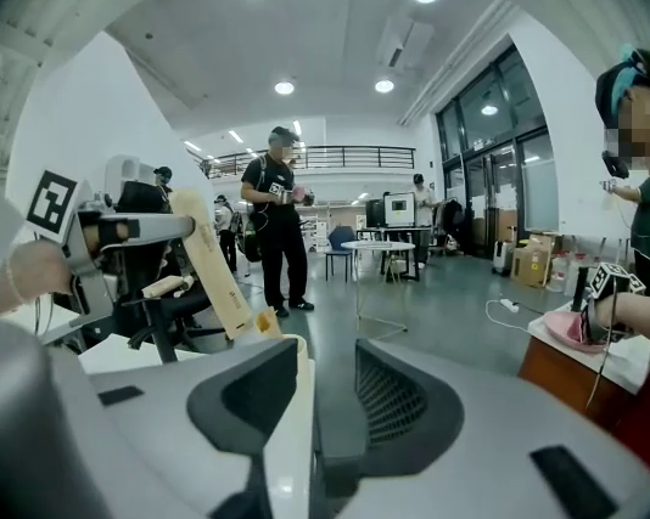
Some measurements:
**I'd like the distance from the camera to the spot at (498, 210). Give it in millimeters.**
2870

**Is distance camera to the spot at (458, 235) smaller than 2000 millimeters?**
No

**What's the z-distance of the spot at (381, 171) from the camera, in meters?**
5.462

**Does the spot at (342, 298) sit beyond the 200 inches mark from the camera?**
No

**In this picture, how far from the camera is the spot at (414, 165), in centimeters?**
541.5

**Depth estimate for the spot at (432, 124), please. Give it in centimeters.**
414.7

